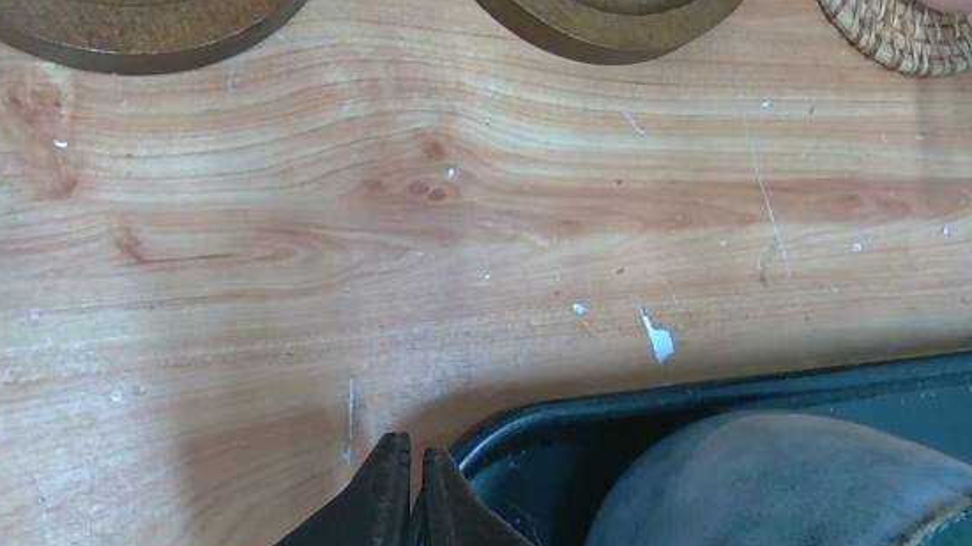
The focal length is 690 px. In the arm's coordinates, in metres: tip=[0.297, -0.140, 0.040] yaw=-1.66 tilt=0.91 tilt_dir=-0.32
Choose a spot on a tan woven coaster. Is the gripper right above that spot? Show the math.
Tan woven coaster: at (886, 11)
Going straight down, the gripper lands at: (381, 444)
Offset right in the picture ≈ 0.155 m
Offset up in the picture ≈ 0.135 m
Picture right, in the arm's axes = (cos(yaw), sin(yaw)) = (cos(-1.66), sin(-1.66)) = (-0.089, -0.996)
Picture up, in the arm's axes = (-sin(yaw), cos(yaw)) = (0.996, -0.089)
Move = offset right · picture right + offset up · picture up = 0.155 · (-0.089, -0.996) + 0.135 · (0.996, -0.089) = (0.121, -0.166) m
New position = tip + move = (0.297, -0.140) + (0.121, -0.166) = (0.418, -0.306) m
Length of the move = √(0.121² + (-0.166)²) = 0.205 m
Lined up (within 0.02 m)? 0.205 ≥ 0.02, so no
